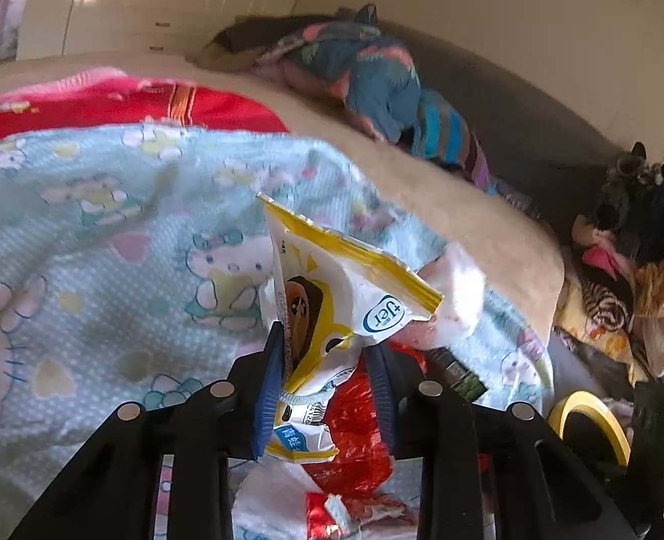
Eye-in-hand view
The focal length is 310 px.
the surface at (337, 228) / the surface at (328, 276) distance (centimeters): 29.5
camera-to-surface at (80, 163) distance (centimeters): 26.2
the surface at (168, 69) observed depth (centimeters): 94.2
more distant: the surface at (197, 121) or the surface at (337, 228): surface at (197, 121)
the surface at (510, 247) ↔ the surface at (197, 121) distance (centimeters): 77.9
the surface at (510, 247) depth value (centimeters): 71.8
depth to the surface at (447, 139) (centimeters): 100.4
